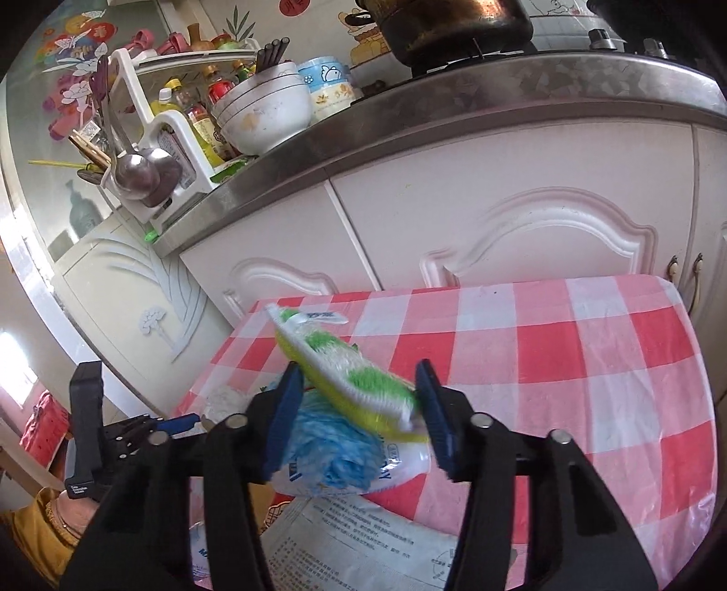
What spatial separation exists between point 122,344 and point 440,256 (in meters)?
0.629

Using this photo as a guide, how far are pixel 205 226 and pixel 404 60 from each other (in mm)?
414

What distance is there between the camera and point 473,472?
59 millimetres

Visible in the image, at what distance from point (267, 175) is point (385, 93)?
15.3cm

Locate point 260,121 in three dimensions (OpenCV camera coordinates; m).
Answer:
(-0.114, -0.202, 0.260)

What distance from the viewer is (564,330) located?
0.591 feet

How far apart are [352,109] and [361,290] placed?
22.6 cm

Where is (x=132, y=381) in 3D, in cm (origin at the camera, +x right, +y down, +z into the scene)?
(-49.4, 18.5, 43.4)

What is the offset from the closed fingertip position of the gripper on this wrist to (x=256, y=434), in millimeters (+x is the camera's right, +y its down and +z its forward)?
(-31, 4, -59)

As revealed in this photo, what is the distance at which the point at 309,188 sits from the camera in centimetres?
28.8

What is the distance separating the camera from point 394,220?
0.924ft

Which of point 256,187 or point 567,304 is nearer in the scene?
point 567,304

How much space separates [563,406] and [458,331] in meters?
0.117

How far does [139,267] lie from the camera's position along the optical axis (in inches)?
18.59

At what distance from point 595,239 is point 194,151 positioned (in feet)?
1.620

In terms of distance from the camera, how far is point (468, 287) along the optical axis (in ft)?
0.892

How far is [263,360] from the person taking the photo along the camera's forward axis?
1.085ft

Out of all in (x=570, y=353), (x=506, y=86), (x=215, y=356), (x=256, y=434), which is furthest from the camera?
(x=215, y=356)

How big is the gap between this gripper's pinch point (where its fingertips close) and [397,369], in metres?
0.114

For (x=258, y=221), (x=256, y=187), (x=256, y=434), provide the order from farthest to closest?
(x=258, y=221) > (x=256, y=187) > (x=256, y=434)

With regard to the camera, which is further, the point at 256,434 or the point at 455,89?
the point at 455,89

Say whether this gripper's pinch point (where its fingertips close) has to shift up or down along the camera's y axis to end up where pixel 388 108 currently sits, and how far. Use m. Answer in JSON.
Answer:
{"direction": "up", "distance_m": 0.185}

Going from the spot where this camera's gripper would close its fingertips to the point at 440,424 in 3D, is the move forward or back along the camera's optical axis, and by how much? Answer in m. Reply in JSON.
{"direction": "back", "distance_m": 0.052}

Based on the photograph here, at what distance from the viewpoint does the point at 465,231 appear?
0.259 m

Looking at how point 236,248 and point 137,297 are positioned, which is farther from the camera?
point 137,297

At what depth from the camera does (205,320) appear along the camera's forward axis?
616 millimetres

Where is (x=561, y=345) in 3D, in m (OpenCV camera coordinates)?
(0.158, 0.038, 0.173)
